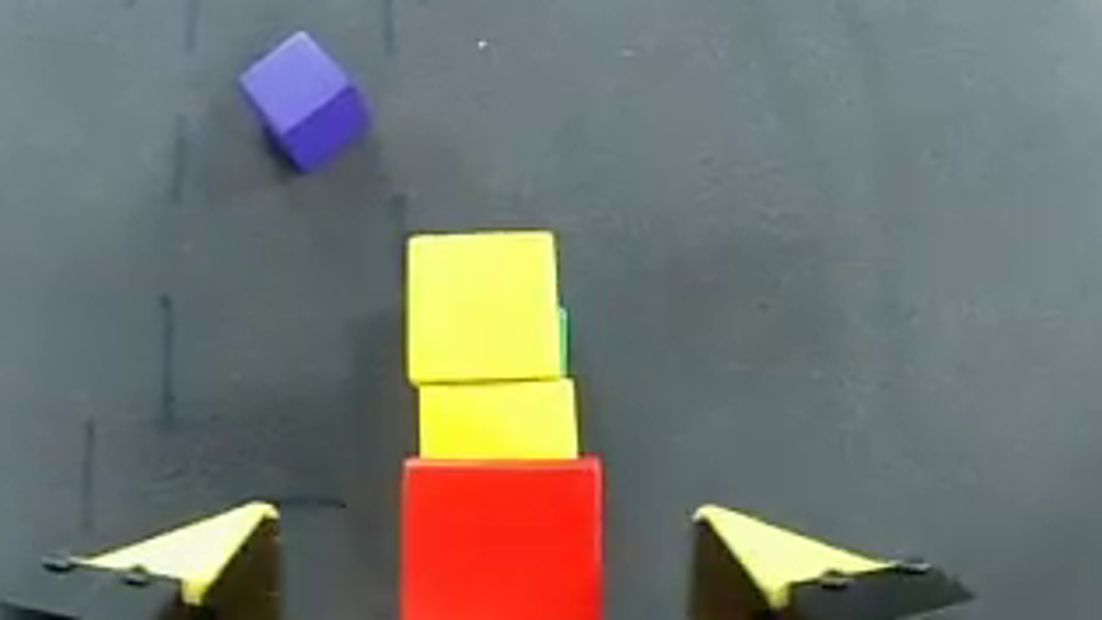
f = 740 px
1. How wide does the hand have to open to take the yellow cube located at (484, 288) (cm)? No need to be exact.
Just about 3 cm.
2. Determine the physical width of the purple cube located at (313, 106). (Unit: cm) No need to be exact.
Close to 3 cm.
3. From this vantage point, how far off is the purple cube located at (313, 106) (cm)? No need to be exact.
Roughly 23 cm.
